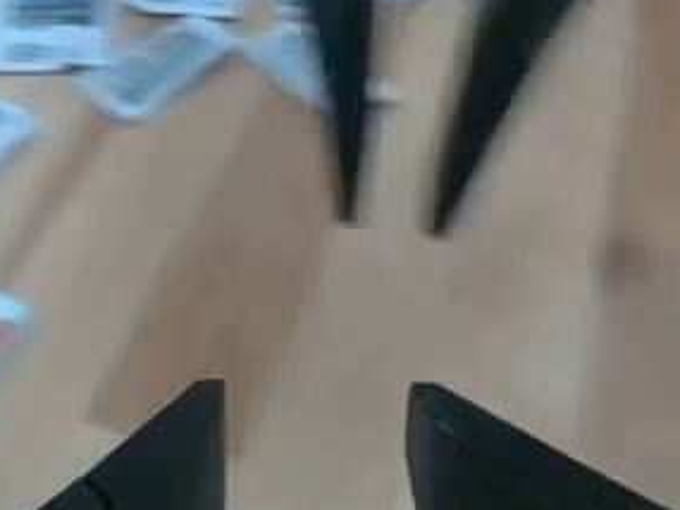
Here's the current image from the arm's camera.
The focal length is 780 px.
### What's the distance from my viewpoint to pixel <633, 356>?
roughly 25.0cm

### i need the depth for pixel <258, 84>
roughly 30.8cm

### i need the depth for pixel <294, 356>
roughly 23.3cm

### What depth does the camera see pixel <569, 282> at?
roughly 26.5cm

### For this image, determine the depth of pixel <328, 473>.
roughly 21.2cm

